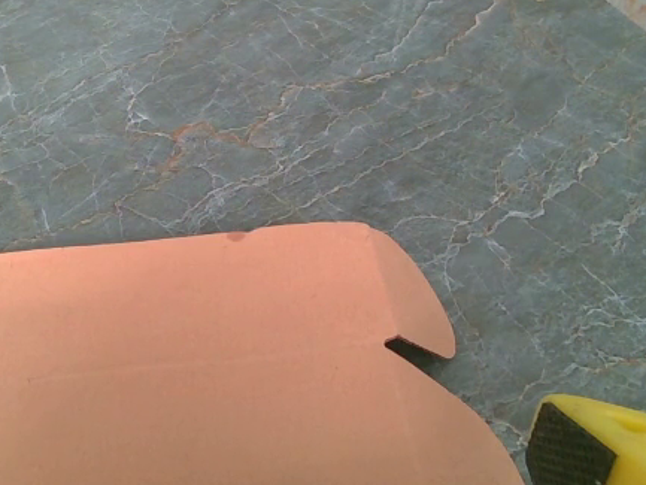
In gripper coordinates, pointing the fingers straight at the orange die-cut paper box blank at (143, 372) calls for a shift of 2.5 cm left and 3.3 cm down.
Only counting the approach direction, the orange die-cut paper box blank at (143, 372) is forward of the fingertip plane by 4.8 cm.
